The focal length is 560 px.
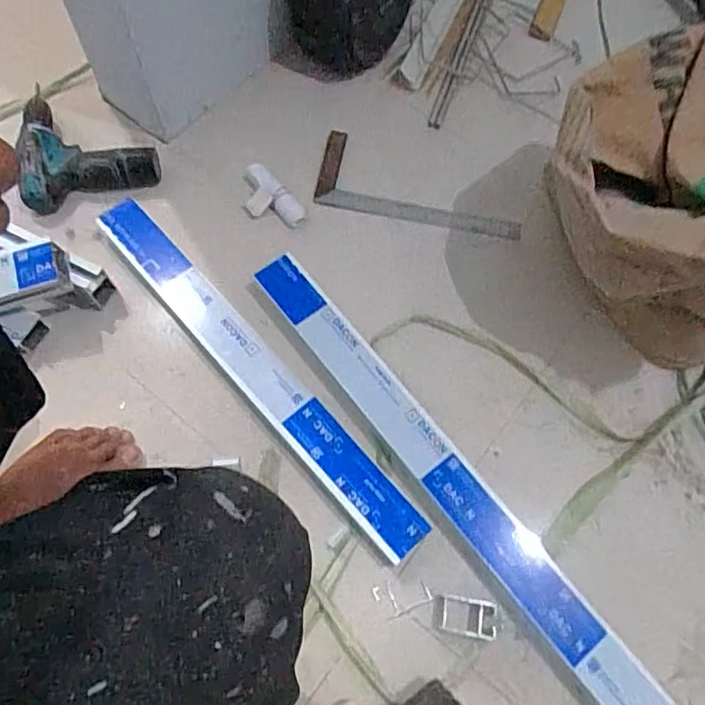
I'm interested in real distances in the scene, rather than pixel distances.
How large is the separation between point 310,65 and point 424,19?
0.700 feet

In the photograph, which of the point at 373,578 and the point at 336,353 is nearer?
the point at 373,578

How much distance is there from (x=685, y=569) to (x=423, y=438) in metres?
0.332

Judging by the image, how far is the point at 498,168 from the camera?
2.782ft

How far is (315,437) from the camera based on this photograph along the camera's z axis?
0.650 metres

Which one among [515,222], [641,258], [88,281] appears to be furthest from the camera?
[515,222]

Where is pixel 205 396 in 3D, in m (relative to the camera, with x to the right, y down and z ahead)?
(-0.184, 0.055, 0.699)

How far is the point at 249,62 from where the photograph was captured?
827mm

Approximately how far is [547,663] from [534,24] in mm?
945

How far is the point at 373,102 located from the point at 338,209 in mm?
199

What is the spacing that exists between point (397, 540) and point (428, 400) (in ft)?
0.604

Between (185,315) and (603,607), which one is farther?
(185,315)

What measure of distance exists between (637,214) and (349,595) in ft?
1.626

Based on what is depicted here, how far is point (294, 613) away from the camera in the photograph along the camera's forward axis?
0.288 m

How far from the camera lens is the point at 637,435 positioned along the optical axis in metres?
0.693

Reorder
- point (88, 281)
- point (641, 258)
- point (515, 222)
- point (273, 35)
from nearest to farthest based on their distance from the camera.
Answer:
point (641, 258), point (88, 281), point (515, 222), point (273, 35)

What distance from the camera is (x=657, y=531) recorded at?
0.650m

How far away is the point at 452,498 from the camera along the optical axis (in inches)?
24.79

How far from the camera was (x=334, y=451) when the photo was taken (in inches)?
25.39

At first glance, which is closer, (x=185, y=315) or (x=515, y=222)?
(x=185, y=315)

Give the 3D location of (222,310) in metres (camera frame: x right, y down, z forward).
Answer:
(-0.163, -0.053, 0.703)

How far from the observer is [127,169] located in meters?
0.775

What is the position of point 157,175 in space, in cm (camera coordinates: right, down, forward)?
(-27.1, -24.6, 77.8)
